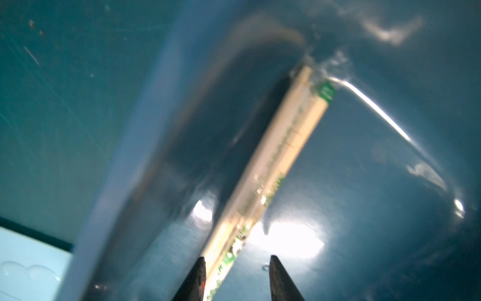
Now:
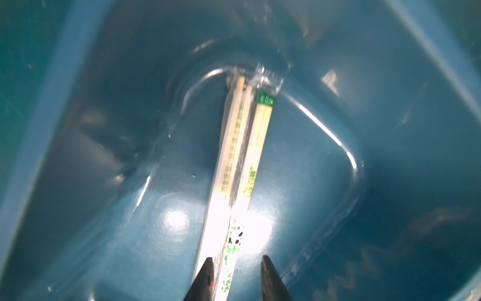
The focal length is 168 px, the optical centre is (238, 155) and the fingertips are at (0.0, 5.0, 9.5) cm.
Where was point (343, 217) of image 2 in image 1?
[431, 265]
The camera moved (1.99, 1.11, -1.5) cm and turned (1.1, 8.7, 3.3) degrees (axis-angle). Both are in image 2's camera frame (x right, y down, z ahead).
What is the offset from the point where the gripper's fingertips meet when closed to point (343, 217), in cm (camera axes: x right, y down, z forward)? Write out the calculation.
Match in image 1: (431, 265)
Lens distortion: small
Corrected for the turn = (431, 265) rotated by (-1.1, -8.7, -3.3) degrees = (387, 244)
Shift in x = 387 - 343 = 44 px
Pixels from centre = 387 - 238 = 149 px
Depth = (focal length * move right - pixels from centre * move ahead) / shift = (168 * 1.99 - 149 * (-1.5)) / 44 = (334.32 - (-223.5)) / 44 = 557.82 / 44 = 12.7 cm
Right of the camera: about 7.9 cm
Down from the camera: about 4.4 cm
From the fingertips = (right, down, depth) - fingertips = (7.9, 4.4, 12.7) - (0.0, 5.0, 9.5) = (7.9, -0.6, 3.2) cm
Between the fingers? no
